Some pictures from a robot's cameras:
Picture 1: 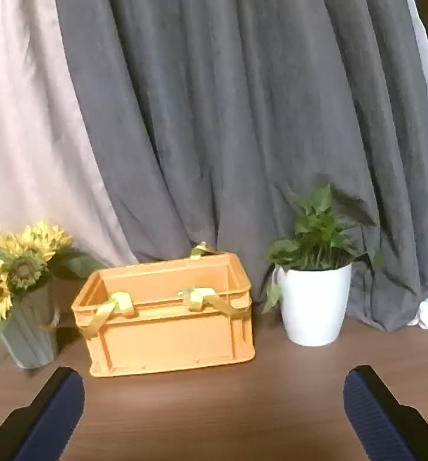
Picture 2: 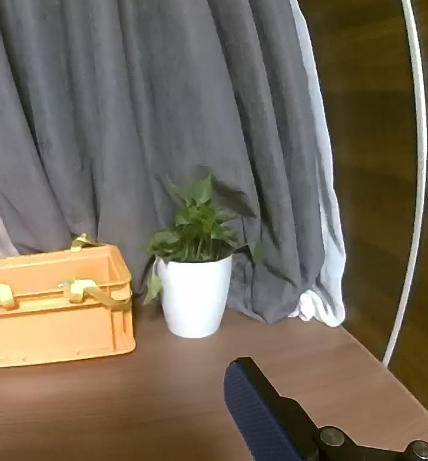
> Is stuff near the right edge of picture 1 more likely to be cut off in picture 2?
no
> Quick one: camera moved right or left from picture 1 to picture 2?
right
